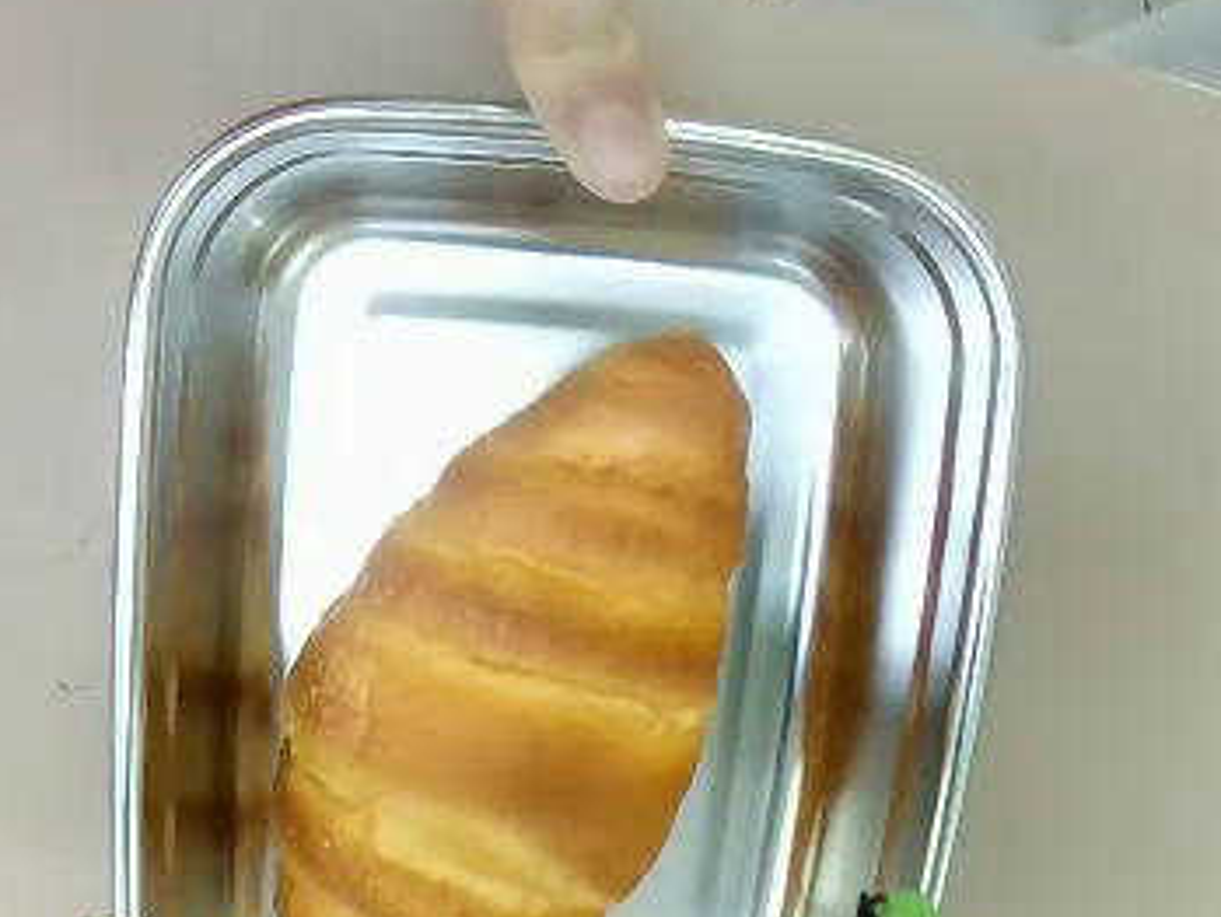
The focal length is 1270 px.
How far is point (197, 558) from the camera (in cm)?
19.7
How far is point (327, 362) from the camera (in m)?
0.22
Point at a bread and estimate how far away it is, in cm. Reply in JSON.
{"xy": [495, 705], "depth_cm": 18.8}
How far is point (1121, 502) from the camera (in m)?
0.22
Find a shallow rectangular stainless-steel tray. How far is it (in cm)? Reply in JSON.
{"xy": [372, 278], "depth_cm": 21.7}
